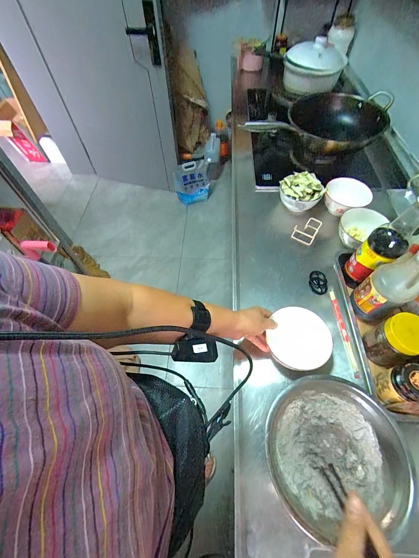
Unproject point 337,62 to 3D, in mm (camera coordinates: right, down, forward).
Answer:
(546, -924, 1043)

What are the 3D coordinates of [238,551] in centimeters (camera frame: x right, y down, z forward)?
(4.7, 44.3, 39.8)

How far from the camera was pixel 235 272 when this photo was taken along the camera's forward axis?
0.737 m

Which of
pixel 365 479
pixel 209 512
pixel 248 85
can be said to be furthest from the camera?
pixel 248 85

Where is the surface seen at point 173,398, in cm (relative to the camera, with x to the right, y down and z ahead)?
(-5.4, 17.8, 36.6)

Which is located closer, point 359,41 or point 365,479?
point 365,479

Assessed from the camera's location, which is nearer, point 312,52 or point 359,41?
point 312,52

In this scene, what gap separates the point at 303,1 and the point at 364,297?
1558 millimetres

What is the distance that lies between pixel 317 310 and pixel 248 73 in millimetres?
1606

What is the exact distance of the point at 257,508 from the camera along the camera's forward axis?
16.89 inches

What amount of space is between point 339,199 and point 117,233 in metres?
1.753

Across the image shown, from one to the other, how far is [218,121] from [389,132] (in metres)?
1.526

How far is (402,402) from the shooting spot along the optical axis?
0.451m

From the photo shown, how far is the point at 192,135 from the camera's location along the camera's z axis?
82.77 inches

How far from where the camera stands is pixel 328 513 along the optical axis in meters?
0.406

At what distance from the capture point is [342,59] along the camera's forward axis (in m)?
1.056

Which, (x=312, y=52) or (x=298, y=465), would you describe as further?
(x=312, y=52)

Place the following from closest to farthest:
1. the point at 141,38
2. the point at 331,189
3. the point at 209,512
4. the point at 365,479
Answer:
the point at 365,479 → the point at 331,189 → the point at 209,512 → the point at 141,38

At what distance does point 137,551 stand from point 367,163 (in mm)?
1075

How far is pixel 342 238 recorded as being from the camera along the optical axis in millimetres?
701

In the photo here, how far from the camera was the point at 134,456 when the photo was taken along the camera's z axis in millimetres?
216

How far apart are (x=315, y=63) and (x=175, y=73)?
102.5 cm

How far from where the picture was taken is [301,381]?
46.9 centimetres
